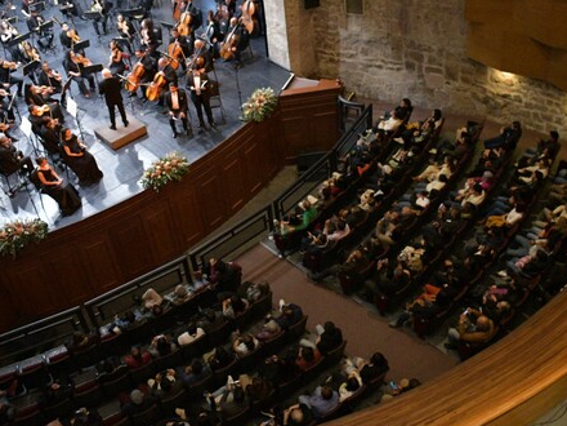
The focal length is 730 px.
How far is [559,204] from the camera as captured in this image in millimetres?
11019

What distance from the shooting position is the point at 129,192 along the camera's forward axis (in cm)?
1312

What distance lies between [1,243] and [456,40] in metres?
9.09

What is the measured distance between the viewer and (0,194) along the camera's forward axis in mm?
13581

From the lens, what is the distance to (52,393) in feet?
33.1

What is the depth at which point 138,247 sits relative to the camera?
1341 centimetres

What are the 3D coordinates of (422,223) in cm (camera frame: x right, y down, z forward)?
(226, 18, 1176)

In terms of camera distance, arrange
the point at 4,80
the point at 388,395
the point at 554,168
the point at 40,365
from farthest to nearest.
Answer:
the point at 4,80 → the point at 554,168 → the point at 40,365 → the point at 388,395

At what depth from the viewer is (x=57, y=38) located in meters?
18.5

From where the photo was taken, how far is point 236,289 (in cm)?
1133

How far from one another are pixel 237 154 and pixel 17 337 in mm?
5202

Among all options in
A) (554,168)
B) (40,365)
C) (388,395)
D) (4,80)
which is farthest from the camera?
(4,80)

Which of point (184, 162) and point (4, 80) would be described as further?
point (4, 80)

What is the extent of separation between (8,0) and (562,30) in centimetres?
1459

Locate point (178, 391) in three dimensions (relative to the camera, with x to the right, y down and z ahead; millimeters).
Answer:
(-1361, 2329, 9753)

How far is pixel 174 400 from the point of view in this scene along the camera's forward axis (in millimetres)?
9728

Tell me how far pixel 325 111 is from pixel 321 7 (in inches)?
88.9

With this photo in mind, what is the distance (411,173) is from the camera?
12.7 m

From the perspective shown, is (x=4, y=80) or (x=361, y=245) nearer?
(x=361, y=245)

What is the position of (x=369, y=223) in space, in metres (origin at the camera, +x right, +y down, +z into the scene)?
(1.43, 0.18, 12.06)

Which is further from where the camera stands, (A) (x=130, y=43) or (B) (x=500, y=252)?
(A) (x=130, y=43)

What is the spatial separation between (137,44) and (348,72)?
17.0ft

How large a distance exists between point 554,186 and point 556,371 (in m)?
6.56
